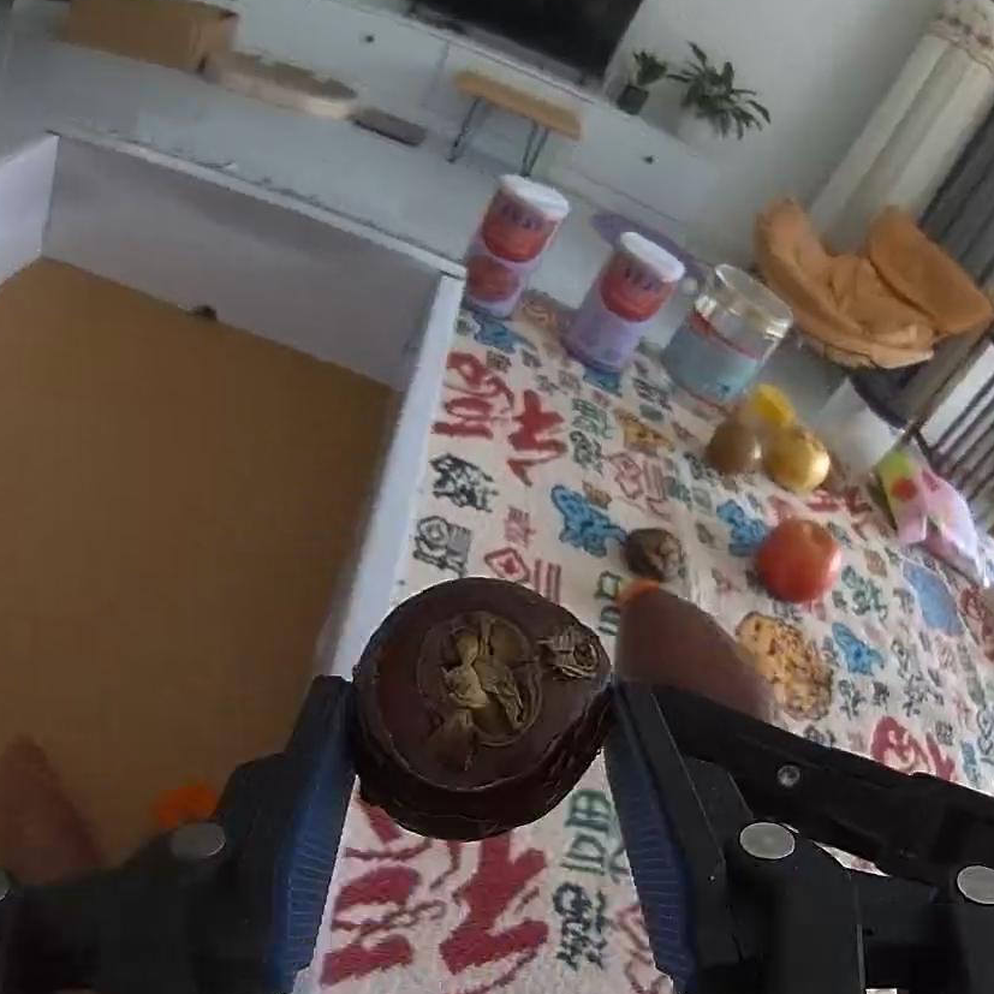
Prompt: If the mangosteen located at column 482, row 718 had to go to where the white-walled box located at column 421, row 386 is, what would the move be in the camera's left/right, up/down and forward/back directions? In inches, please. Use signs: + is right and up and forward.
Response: -1.1, 3.6, 10.1

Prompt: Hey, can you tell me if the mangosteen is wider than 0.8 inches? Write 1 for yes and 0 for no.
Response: 1

